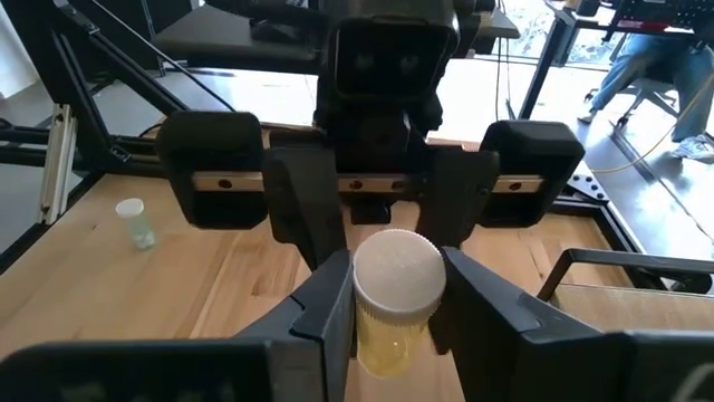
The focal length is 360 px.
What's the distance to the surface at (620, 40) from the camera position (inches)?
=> 104.5
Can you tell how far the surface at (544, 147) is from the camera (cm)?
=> 17.0
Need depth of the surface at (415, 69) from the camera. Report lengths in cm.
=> 15.4
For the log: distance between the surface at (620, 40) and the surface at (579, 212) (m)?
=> 2.919
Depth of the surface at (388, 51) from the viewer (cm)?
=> 14.6
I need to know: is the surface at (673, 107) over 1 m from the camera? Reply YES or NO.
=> YES.
